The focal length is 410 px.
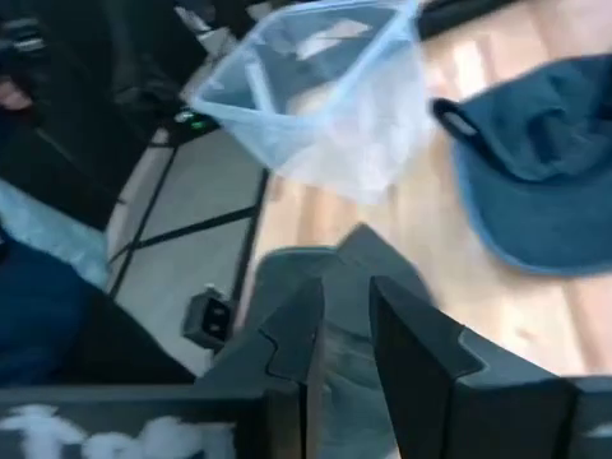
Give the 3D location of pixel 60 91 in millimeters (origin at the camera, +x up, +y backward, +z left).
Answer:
(897, -2690, 1589)

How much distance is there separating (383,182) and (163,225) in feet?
7.46

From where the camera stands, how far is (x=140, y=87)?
0.74m

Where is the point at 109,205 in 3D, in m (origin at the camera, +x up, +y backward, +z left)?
(0.167, -2.929, 1.381)

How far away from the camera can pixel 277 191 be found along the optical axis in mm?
570

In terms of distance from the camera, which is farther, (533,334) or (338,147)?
(338,147)

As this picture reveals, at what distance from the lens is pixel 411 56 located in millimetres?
409

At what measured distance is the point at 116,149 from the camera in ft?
9.86

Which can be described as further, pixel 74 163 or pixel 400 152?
pixel 74 163

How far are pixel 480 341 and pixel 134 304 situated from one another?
7.719 ft

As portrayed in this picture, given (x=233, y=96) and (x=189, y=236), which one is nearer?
(x=233, y=96)

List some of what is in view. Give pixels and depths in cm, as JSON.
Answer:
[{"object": "green hat", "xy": [342, 287], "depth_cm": 35.9}]

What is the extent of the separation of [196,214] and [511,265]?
2196mm

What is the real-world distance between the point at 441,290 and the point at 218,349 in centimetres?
23.3

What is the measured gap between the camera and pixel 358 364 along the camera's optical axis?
0.35 meters

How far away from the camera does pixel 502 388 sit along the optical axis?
52 millimetres

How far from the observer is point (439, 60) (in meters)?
0.55

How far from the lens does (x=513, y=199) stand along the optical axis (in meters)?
0.35
